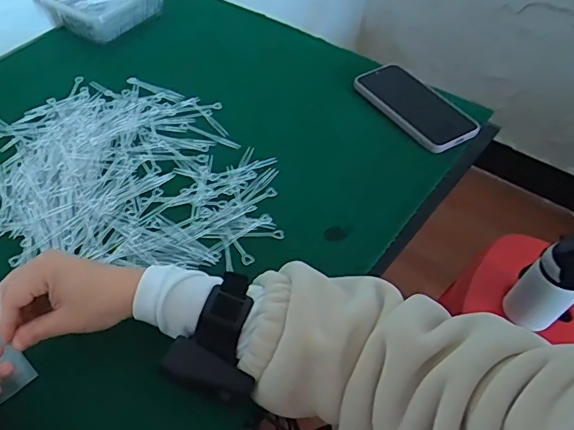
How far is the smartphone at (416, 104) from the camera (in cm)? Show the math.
Opposite edges: (365, 72), (462, 143)
Real span across the view: about 15.1 cm
Apparent span = sqrt((462 - 365)^2 + (143 - 72)^2) = 120 px
Focal length: about 500 px
Depth = focal length * real span / apparent span = 500 * 15.1 / 120 = 62.9 cm
